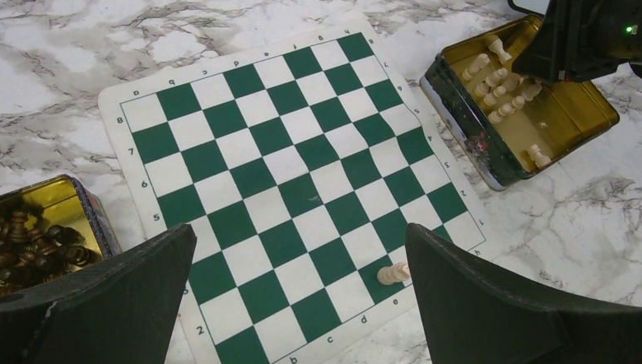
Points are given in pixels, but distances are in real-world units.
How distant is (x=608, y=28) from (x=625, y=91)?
0.283m

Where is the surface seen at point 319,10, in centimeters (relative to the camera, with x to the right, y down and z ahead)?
(-0.2, -22.0, 45.8)

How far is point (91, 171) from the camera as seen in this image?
1.099ft

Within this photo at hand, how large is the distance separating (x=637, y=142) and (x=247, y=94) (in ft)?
1.724

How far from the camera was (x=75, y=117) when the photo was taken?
1.147 feet

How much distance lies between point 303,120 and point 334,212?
0.359 feet

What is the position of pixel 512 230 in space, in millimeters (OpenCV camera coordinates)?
(217, 55, 405)

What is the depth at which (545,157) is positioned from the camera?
16.74 inches

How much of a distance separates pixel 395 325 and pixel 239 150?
234mm

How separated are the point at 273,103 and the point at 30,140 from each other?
239mm

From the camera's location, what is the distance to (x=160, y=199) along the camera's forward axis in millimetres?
338

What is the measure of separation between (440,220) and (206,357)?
26.9 cm

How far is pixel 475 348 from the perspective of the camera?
86 mm

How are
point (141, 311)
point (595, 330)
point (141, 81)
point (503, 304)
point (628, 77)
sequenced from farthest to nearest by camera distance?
point (628, 77), point (141, 81), point (141, 311), point (503, 304), point (595, 330)

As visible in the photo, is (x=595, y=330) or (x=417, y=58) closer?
(x=595, y=330)

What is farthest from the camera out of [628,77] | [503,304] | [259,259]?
[628,77]

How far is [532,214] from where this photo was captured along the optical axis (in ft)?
1.368

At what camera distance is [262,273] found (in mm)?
334

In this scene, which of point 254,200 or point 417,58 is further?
point 417,58

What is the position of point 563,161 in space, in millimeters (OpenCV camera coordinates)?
(307, -26, 453)

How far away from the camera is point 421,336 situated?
1.131ft

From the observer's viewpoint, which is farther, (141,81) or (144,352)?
(141,81)

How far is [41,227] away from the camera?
306 mm
